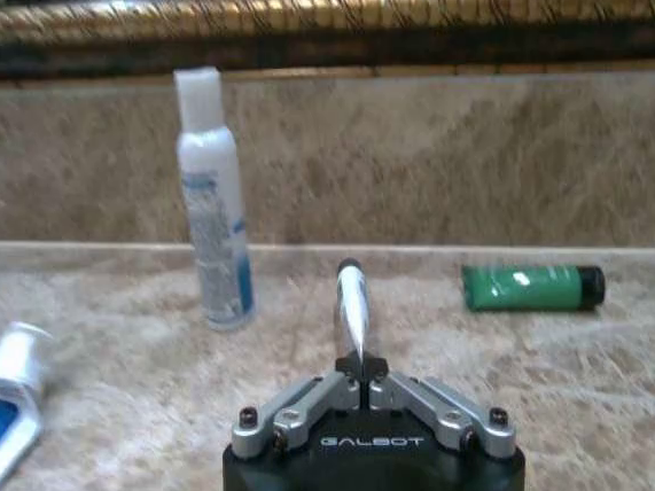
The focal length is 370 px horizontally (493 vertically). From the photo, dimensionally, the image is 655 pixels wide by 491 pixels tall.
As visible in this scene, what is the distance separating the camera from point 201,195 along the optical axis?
0.251 meters

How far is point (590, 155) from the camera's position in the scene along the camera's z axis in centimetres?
32.7

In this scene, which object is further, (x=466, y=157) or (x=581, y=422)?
(x=466, y=157)

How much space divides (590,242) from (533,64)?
0.141 m

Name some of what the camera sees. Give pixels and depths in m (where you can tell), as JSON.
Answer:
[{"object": "slim white sachet", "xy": [350, 304]}, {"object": "tiny white bottle", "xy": [216, 197], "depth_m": 0.253}]

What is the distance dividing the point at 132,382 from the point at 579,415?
10.90 inches

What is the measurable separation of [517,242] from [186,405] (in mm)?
310

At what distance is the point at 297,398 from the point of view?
14.3 centimetres

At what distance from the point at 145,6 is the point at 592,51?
1.261 feet

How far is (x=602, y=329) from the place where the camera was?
0.864ft

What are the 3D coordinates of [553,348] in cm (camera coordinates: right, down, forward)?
(15.6, 5.3, 25.1)

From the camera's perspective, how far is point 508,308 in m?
0.285

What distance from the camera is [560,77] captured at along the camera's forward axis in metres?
0.313

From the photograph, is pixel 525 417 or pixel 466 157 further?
pixel 466 157

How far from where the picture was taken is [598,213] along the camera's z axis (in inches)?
13.41

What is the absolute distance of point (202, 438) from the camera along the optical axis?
0.697 ft

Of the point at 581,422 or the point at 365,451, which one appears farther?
the point at 581,422

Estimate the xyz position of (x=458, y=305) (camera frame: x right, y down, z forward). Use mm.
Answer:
(105, 36, 297)
